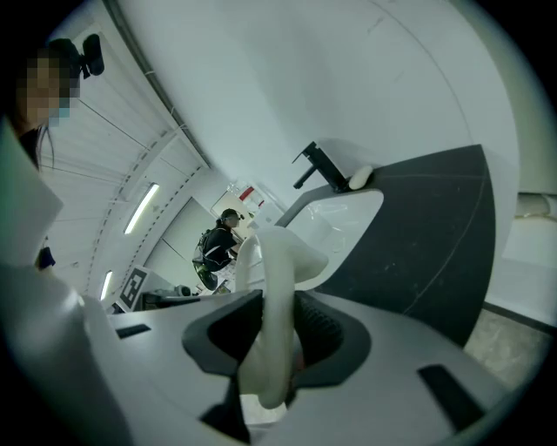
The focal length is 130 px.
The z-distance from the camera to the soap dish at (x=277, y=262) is 109 mm.
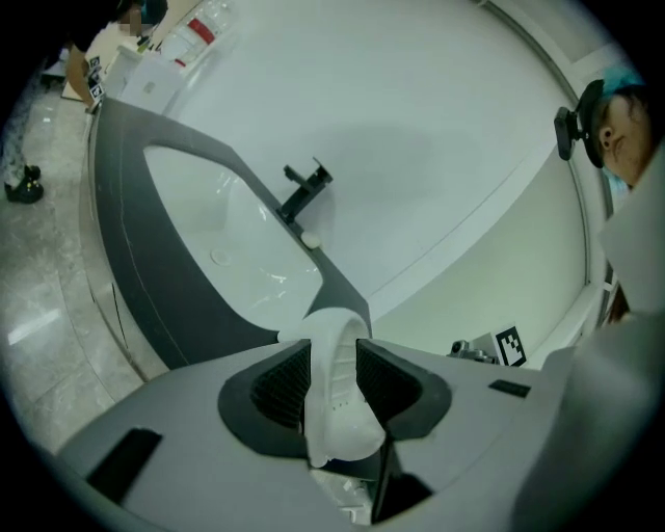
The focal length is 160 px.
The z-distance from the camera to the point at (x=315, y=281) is 366 mm.
